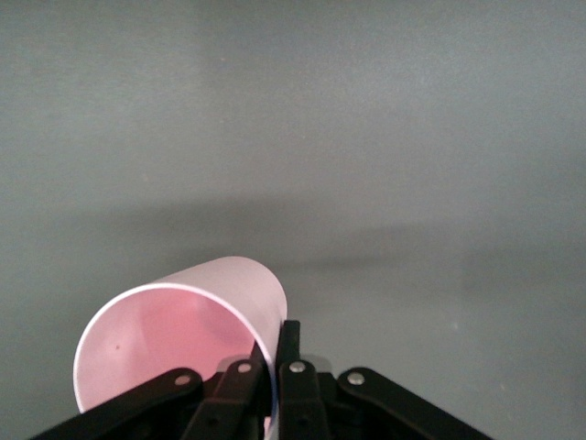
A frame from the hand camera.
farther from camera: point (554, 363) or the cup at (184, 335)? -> point (554, 363)
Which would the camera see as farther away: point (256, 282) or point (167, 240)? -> point (167, 240)
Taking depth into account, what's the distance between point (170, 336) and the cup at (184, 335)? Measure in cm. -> roughly 1.0 cm
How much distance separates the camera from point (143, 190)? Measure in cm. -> roughly 30.6 cm
